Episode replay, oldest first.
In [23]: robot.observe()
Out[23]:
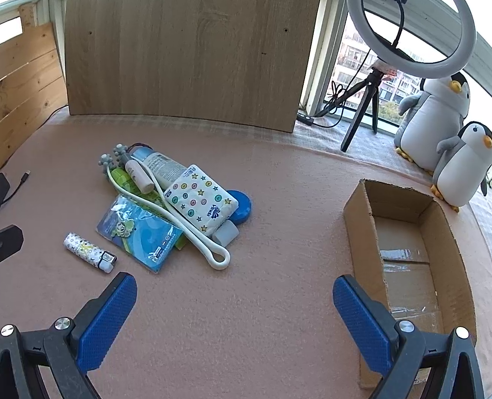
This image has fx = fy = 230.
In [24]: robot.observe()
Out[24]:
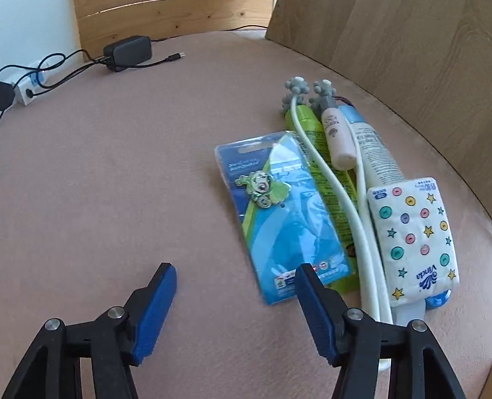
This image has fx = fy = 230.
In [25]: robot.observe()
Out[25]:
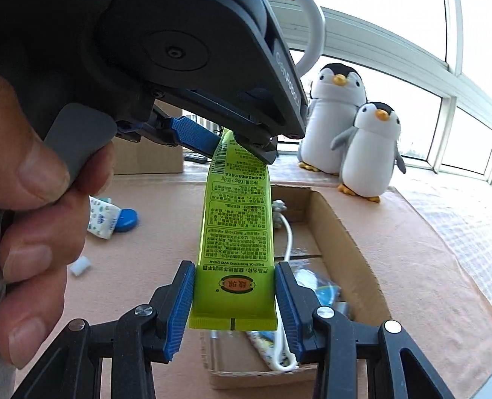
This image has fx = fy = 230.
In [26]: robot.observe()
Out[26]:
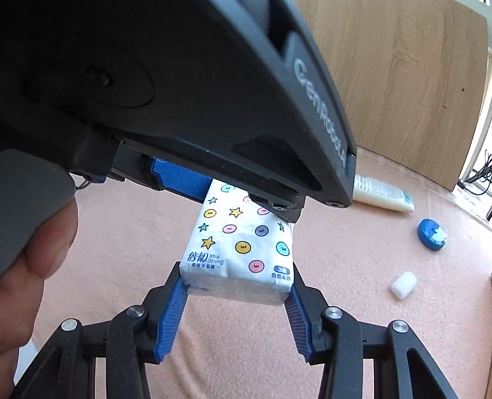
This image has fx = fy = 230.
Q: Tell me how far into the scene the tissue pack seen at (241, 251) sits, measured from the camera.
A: 4.0 in
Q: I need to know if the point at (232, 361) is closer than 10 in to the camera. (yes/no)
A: Yes
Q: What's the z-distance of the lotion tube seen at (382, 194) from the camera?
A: 10.5 in
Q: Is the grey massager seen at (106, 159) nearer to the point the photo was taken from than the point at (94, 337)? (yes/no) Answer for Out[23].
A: No
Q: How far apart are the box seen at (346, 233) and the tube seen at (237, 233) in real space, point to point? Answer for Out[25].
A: 7.5 in
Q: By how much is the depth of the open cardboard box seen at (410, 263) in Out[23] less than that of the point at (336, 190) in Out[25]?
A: 8.6 in
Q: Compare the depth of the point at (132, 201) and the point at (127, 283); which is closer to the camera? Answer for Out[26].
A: The point at (127, 283)
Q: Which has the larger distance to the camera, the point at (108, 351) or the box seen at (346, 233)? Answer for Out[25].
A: The box seen at (346, 233)
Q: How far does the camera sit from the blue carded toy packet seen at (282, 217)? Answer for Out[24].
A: 5.3 in
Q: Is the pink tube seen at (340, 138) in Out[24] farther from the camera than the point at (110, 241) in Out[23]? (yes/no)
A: No
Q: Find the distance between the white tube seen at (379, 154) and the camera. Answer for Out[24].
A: 6.4 in
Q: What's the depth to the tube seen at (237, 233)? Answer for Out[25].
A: 4.9 in
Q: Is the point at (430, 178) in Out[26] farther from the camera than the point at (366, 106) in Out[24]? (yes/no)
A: Yes
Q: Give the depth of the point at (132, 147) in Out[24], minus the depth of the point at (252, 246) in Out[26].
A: 2.6 in
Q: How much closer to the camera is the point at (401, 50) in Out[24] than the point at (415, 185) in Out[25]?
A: 13.4 in
